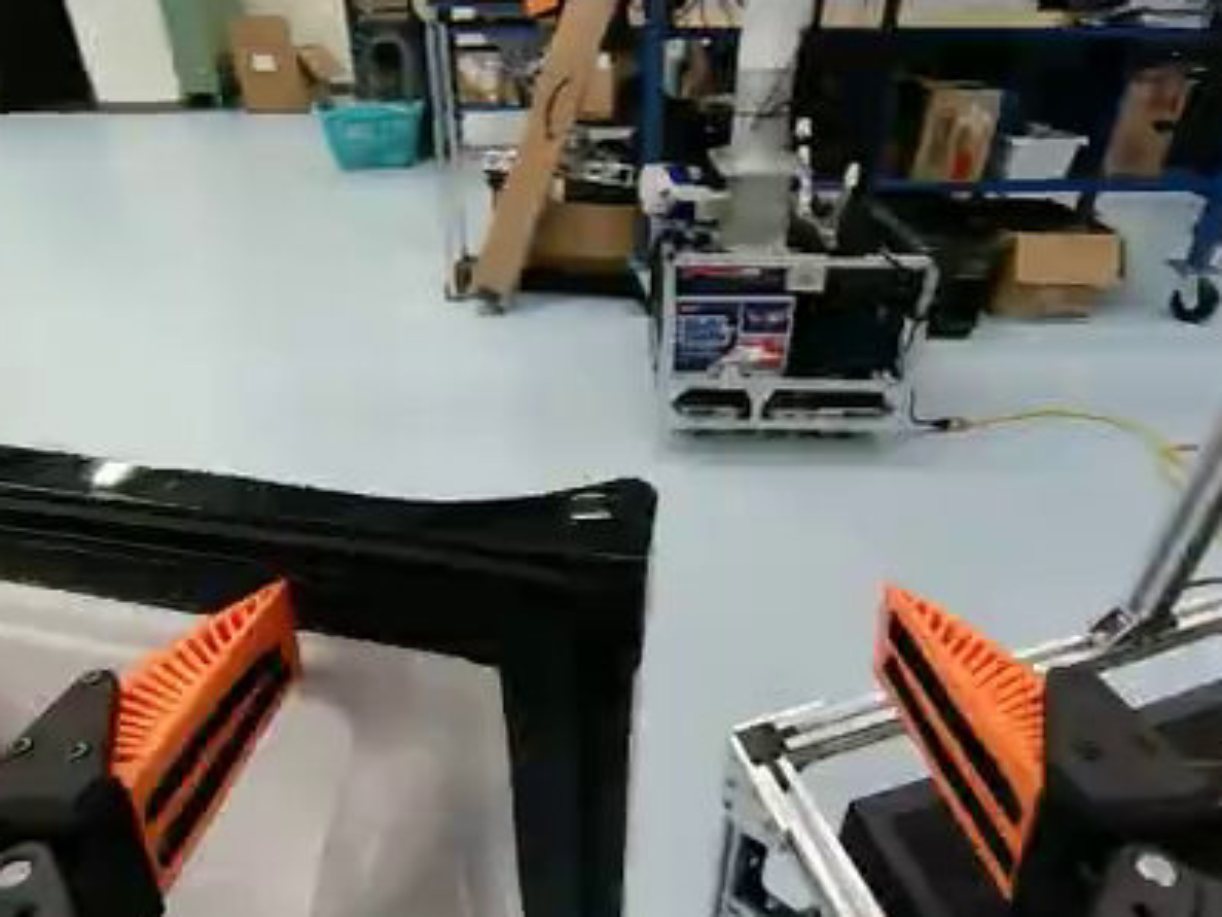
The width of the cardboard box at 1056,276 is 0.27 m.
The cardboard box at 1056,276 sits 2.24 m from the camera.
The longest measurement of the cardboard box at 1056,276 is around 0.38 m.
